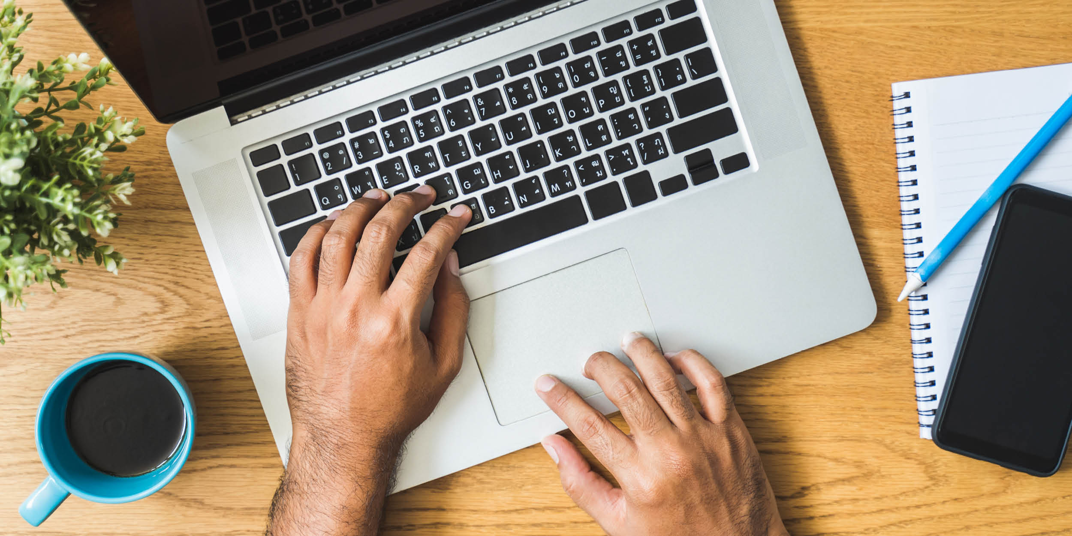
Ignore everything else; how wide is the blue coffee mug at column 74, row 464? Tell me briefly. About 8.0 centimeters.
Ignore everything else; how wide is the black coffee in mug at column 124, row 418? Tell me briefly. About 7.0 centimeters.
Okay, and how long is the black keycap at column 701, row 130? Tell me briefly. Roughly 3.9 centimeters.
